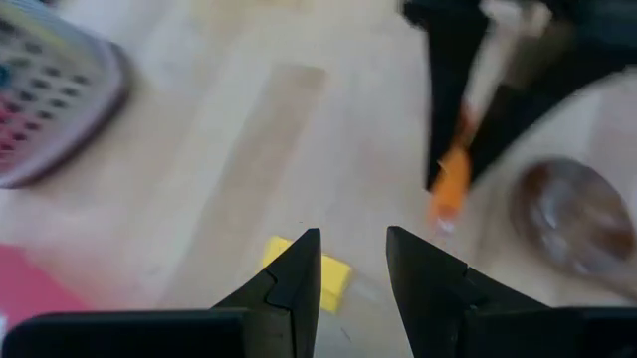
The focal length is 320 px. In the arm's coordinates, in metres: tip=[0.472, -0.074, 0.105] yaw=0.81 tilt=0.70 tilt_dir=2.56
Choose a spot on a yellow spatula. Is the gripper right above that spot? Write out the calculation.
Yellow spatula: at (330, 276)
Where the gripper would land: (362, 266)
Offset right in the image ≈ -0.019 m
Offset up in the image ≈ -0.007 m
Image right, in the arm's axes = (cos(yaw), sin(yaw)) = (cos(0.81), sin(0.81)) = (0.689, 0.724)
Image up, in the arm's axes = (-sin(yaw), cos(yaw)) = (-0.724, 0.689)
Move = offset right × image right + offset up × image up = -0.019 × (0.689, 0.724) + (-0.007) × (-0.724, 0.689) = (-0.008, -0.019) m
Goal = tip + move = (0.472, -0.074) + (-0.008, -0.019) = (0.464, -0.093) m
Length of the move = √((-0.008)² + (-0.019)²) = 0.021 m
Lined up (within 0.02 m)? 0.021 ≥ 0.02, so no
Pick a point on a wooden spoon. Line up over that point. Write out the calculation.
Wooden spoon: at (575, 221)
Where the gripper would land: (362, 266)
Offset right in the image ≈ 0.121 m
Offset up in the image ≈ 0.020 m
Image right, in the arm's axes = (cos(yaw), sin(yaw)) = (cos(0.81), sin(0.81)) = (0.689, 0.724)
Image up, in the arm's axes = (-sin(yaw), cos(yaw)) = (-0.724, 0.689)
Move = offset right × image right + offset up × image up = 0.121 × (0.689, 0.724) + 0.020 × (-0.724, 0.689) = (0.069, 0.101) m
Goal = tip + move = (0.472, -0.074) + (0.069, 0.101) = (0.541, 0.027) m
Length of the move = √(0.069² + 0.101²) = 0.122 m
Lined up before moving (within 0.02 m)? 0.122 ≥ 0.02, so no
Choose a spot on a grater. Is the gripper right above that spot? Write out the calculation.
Grater: at (50, 109)
Where the gripper would land: (362, 266)
Offset right in the image ≈ -0.233 m
Offset up in the image ≈ 0.117 m
Image right, in the arm's axes = (cos(yaw), sin(yaw)) = (cos(0.81), sin(0.81)) = (0.689, 0.724)
Image up, in the arm's axes = (-sin(yaw), cos(yaw)) = (-0.724, 0.689)
Move = offset right × image right + offset up × image up = -0.233 × (0.689, 0.724) + 0.117 × (-0.724, 0.689) = (-0.245, -0.088) m
Goal = tip + move = (0.472, -0.074) + (-0.245, -0.088) = (0.227, -0.162) m
Length of the move = √((-0.245)² + (-0.088)²) = 0.260 m
Lined up (within 0.02 m)? 0.260 ≥ 0.02, so no
